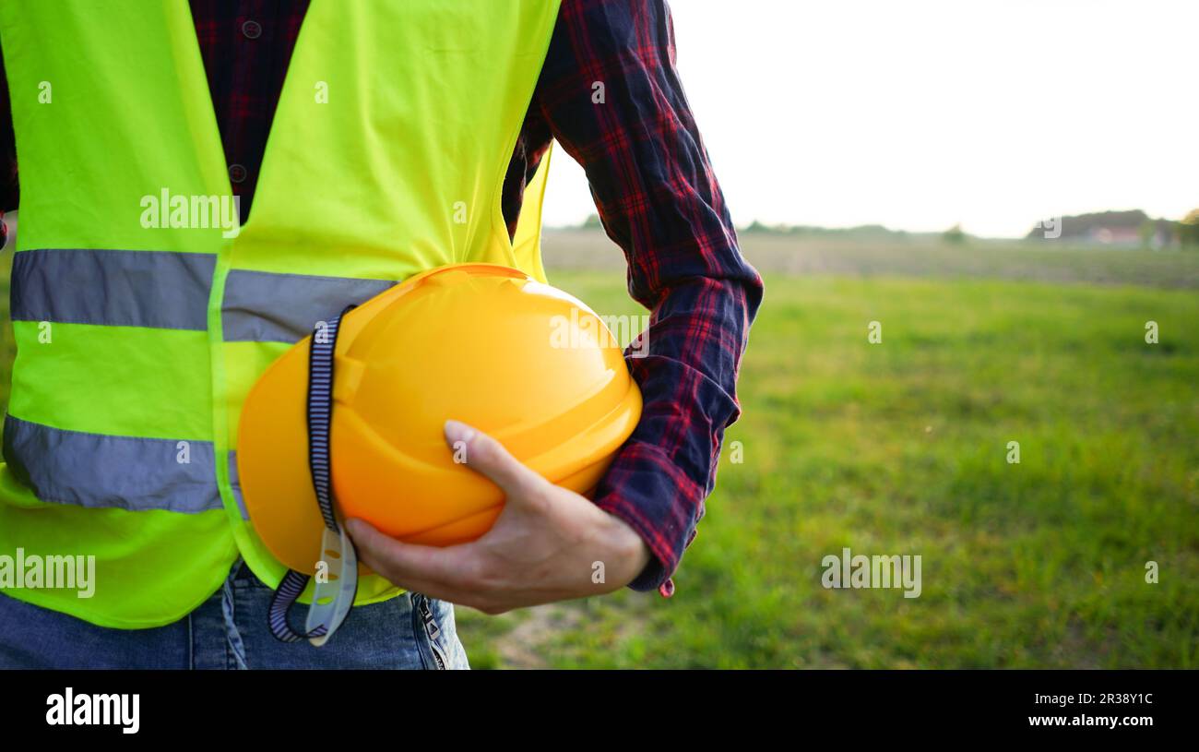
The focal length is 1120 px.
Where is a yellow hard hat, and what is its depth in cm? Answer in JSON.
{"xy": [432, 383], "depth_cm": 71.9}
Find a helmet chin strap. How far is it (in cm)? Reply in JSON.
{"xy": [335, 534], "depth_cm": 74.3}
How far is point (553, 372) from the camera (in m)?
0.740
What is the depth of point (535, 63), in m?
0.786
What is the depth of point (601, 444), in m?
0.741
